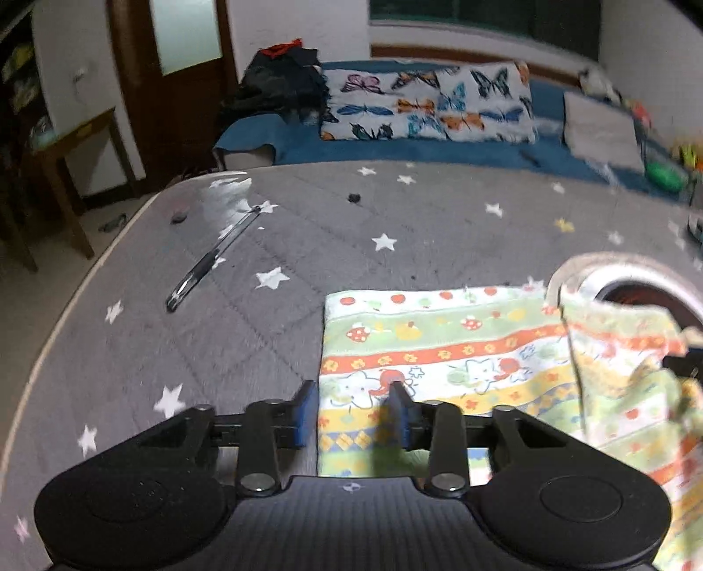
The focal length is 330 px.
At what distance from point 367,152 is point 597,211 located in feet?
3.508

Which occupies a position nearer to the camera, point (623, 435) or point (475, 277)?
point (623, 435)

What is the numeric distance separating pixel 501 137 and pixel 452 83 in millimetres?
376

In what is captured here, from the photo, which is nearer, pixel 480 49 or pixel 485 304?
pixel 485 304

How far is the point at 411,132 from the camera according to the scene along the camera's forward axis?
1335 mm

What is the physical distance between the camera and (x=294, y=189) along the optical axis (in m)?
0.357

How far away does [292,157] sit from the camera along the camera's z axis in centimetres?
119.7

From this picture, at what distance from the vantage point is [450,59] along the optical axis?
5.064ft

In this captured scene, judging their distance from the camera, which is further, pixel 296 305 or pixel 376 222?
pixel 376 222

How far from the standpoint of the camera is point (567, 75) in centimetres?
143.3

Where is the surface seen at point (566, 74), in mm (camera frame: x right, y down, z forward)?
(1440, -1605, 1433)

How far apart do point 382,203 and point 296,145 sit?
1127mm

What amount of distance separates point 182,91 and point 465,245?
2259mm

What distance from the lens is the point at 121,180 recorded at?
184.4cm

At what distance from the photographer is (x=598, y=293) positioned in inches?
9.08

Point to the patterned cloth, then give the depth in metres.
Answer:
(444, 351), 0.195 metres

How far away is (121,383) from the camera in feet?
0.612

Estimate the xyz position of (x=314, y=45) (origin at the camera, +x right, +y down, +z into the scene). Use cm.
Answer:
(-22.4, -144.9, 135.0)
